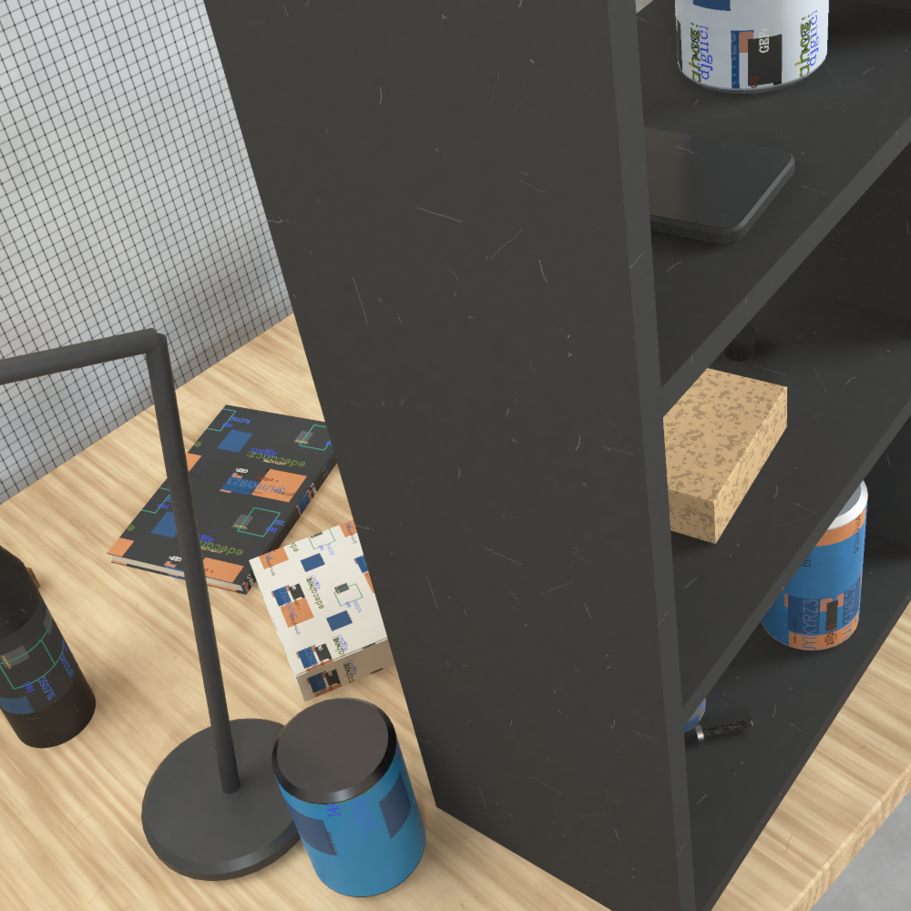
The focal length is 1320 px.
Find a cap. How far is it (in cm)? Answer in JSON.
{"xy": [742, 345], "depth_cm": 80.2}
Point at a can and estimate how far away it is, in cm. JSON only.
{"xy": [350, 795], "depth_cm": 74.4}
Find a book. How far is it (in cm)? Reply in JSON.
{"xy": [234, 496], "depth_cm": 109.5}
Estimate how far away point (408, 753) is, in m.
0.89
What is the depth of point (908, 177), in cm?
75.6
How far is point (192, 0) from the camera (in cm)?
118.7
